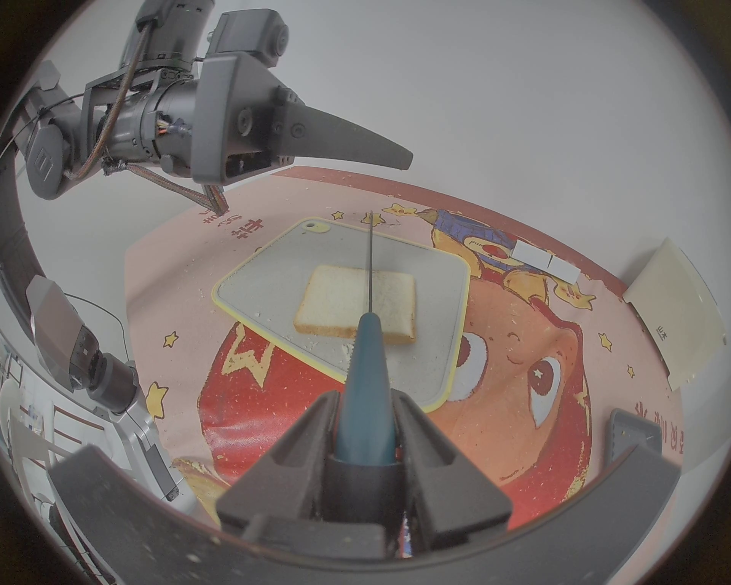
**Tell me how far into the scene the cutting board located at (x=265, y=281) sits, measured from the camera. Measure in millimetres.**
207 millimetres

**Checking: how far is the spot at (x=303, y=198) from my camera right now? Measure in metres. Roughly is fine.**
0.38 metres

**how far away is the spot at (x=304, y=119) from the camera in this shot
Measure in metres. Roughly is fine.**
0.07 metres

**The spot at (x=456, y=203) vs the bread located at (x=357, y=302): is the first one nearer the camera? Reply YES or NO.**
NO

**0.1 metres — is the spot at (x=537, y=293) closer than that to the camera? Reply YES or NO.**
NO

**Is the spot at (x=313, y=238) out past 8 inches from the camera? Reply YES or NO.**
YES

